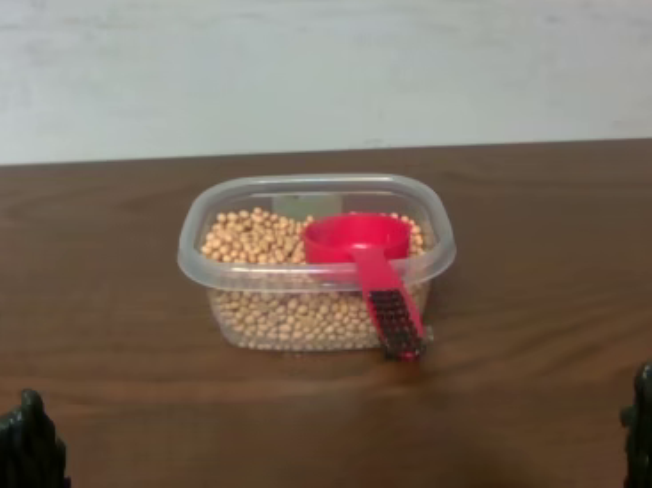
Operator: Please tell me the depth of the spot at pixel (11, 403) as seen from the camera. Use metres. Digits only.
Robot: 0.324
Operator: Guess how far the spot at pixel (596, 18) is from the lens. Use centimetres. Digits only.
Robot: 57.5
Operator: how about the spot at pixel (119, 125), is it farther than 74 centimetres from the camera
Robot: no
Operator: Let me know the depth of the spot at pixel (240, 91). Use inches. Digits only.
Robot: 23.0
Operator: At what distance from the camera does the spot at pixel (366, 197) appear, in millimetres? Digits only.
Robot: 397
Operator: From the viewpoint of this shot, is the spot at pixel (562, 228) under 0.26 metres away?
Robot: no
